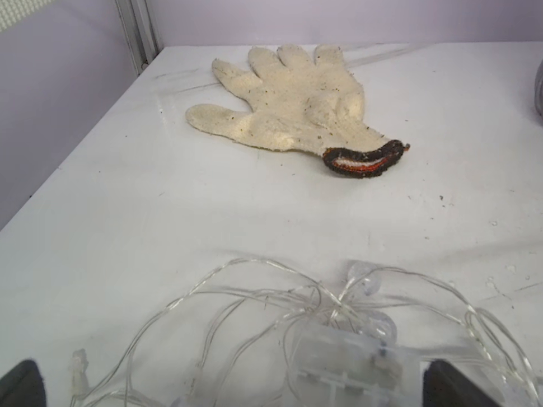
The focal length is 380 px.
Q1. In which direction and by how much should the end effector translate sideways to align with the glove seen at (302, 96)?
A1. Right: 56 mm.

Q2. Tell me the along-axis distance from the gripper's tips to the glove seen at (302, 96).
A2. Roughly 269 mm.

